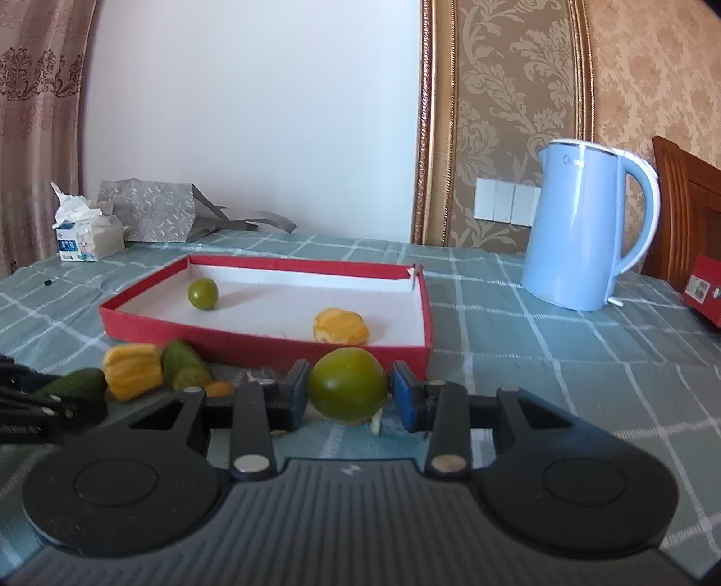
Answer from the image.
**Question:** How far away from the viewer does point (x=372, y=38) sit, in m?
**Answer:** 0.674 metres

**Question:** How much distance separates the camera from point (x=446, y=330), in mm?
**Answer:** 340 millimetres

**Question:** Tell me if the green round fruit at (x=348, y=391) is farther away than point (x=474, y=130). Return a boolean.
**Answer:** false

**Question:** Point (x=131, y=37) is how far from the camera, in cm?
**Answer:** 75.9 centimetres

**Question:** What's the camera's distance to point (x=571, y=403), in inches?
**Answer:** 8.6 inches

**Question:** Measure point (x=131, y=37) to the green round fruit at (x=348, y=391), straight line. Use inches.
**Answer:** 54.2 inches

